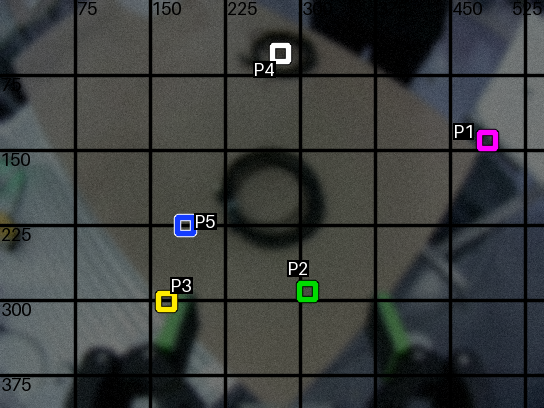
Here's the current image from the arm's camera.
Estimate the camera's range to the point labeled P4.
58.5 centimeters

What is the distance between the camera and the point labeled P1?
157.5 centimeters

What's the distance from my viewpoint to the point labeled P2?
42.3 centimeters

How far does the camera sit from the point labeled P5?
45.8 centimeters

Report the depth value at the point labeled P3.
41.7 centimeters

